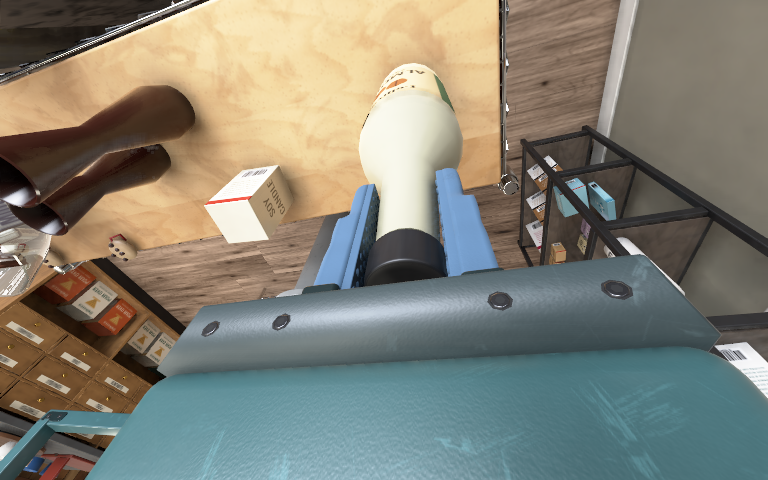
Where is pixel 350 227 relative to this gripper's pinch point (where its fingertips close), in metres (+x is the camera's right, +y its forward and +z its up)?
(-0.027, -0.033, -0.020)

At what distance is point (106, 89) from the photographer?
360mm

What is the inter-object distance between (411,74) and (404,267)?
20.5cm

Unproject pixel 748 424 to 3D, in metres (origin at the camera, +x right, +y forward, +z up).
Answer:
(0.044, 0.034, -0.022)

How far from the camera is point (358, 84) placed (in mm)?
334

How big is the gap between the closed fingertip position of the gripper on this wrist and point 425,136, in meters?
0.037

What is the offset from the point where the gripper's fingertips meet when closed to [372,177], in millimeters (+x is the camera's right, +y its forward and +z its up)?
(-20, 31, 15)

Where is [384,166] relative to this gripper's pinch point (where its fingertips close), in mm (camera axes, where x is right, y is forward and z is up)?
(-13, 13, 18)

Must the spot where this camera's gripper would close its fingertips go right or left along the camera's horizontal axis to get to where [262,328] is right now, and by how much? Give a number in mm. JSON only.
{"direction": "left", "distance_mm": 42}

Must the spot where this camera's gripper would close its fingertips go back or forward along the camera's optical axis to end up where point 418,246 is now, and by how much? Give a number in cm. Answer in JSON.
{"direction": "back", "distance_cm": 5.4}

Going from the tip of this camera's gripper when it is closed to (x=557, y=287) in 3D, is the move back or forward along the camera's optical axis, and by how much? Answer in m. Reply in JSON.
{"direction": "back", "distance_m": 0.094}

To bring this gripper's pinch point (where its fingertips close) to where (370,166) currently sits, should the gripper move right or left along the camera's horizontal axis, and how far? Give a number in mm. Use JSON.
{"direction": "left", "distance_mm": 21}

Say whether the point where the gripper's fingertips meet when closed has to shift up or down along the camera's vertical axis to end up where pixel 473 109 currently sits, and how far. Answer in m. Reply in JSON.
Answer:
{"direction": "up", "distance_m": 0.133}

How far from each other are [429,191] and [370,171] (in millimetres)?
60

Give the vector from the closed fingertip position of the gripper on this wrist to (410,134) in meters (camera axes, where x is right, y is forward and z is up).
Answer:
(0.002, 0.010, 0.035)

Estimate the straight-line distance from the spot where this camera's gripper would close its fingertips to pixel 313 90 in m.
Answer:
0.266

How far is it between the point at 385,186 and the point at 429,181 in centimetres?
2.2

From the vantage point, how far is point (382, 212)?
12.6cm

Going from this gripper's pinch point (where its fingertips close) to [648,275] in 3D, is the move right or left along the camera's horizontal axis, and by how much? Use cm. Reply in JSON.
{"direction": "right", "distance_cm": 3.7}

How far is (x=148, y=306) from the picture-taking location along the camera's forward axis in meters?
2.130
